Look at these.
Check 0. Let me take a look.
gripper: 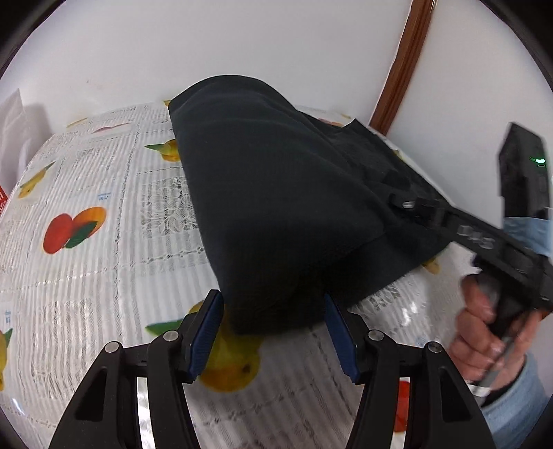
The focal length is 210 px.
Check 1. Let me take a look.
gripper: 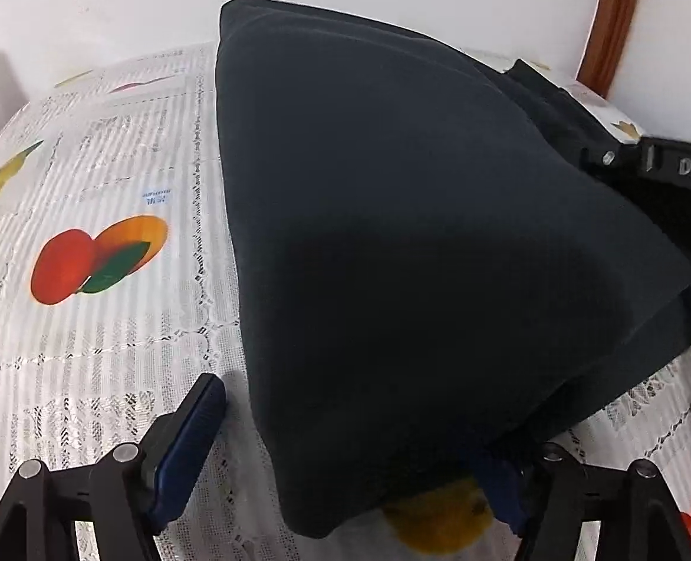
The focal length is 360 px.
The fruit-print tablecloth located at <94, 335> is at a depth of 13.1 cm.
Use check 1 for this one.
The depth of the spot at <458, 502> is 10.3 cm.
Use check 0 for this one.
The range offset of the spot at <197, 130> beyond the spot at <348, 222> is 2.9 cm.
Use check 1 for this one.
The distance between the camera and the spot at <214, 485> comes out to 10.2 cm.
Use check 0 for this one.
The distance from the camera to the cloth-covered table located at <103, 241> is 13.2 cm.
